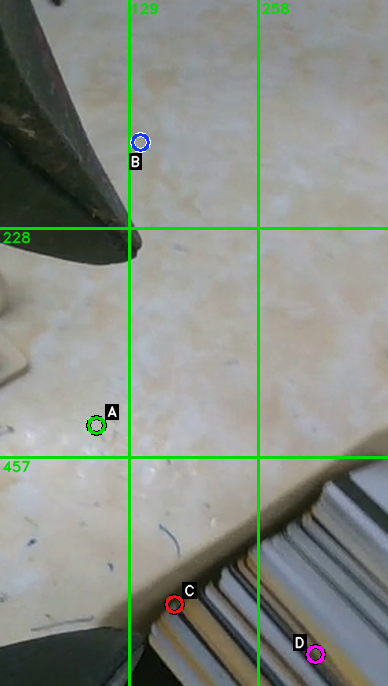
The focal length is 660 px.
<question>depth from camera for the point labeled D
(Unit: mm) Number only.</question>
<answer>209</answer>
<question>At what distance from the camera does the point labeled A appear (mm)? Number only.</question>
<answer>311</answer>
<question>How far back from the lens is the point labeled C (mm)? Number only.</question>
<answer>223</answer>
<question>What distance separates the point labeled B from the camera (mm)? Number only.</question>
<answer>470</answer>
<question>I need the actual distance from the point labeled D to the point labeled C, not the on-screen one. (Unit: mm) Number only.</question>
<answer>52</answer>
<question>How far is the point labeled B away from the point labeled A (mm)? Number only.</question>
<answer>233</answer>
